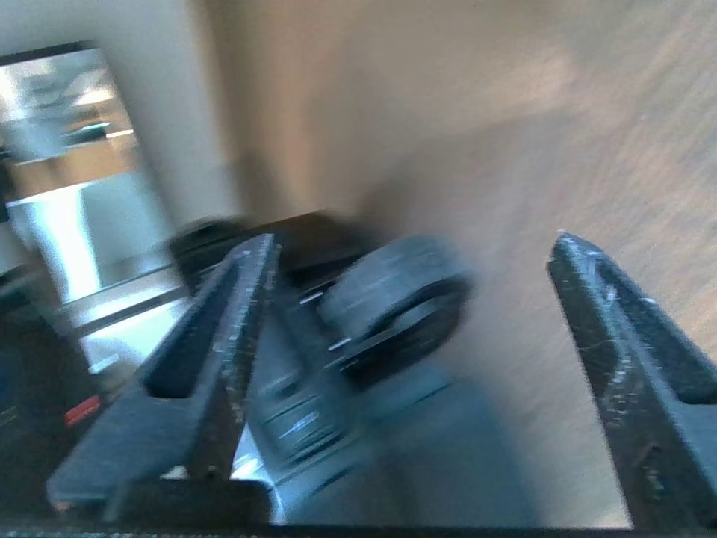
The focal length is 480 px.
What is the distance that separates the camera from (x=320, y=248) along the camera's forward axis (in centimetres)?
49.6

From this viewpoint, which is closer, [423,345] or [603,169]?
[603,169]

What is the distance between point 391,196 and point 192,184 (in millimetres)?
626

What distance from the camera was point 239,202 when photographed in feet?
3.49

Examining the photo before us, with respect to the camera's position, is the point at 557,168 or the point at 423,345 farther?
the point at 423,345

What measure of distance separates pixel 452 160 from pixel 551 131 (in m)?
0.11

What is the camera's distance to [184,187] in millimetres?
999

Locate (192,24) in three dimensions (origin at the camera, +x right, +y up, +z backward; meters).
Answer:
(-0.258, 0.380, -0.753)

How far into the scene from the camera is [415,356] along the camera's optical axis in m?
0.44

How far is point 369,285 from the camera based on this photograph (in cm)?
38.5

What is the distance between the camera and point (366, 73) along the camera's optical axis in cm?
46.0

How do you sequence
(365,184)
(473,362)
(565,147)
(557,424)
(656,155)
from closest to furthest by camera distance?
1. (656,155)
2. (565,147)
3. (557,424)
4. (473,362)
5. (365,184)

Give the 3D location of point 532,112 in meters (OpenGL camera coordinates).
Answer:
(0.109, 0.098, -0.295)

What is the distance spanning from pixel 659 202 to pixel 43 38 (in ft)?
2.65

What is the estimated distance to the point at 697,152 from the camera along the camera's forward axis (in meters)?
0.22

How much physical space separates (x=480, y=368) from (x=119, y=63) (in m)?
0.71

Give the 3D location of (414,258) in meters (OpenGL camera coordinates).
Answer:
(0.047, 0.008, -0.398)

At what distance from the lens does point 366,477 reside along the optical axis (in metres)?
0.31

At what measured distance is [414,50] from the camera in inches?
14.94

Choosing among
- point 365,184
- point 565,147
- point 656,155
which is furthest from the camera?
point 365,184

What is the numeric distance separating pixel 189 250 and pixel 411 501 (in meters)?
0.28

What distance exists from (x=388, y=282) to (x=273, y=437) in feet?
0.47

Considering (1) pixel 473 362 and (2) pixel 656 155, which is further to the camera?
(1) pixel 473 362
